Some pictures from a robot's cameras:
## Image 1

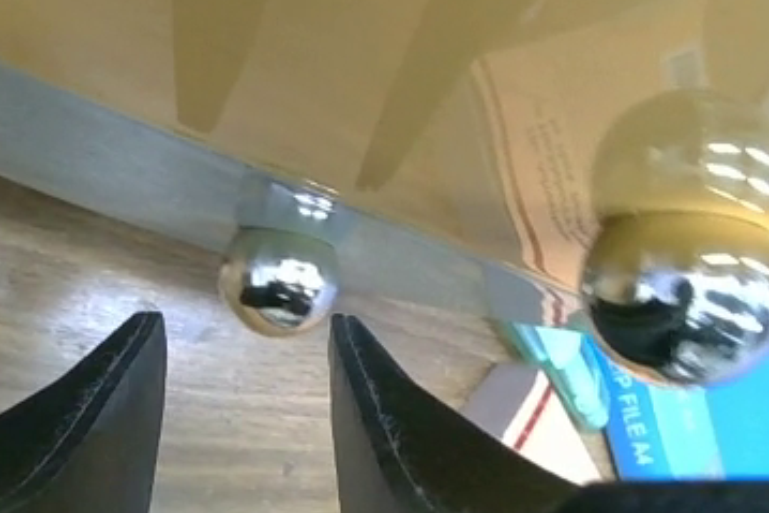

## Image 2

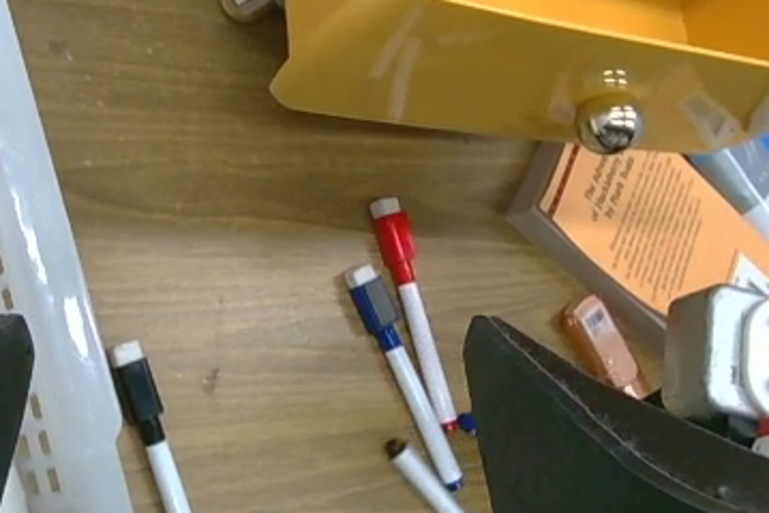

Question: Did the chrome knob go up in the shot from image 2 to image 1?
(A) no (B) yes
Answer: A

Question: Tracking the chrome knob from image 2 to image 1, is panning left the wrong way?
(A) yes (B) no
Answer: B

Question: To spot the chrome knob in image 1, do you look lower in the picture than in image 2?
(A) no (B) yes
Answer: B

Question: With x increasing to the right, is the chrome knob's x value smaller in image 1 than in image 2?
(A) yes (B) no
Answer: A

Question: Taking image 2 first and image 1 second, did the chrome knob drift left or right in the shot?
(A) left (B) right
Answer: A

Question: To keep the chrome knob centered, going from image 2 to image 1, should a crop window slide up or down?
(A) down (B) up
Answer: A

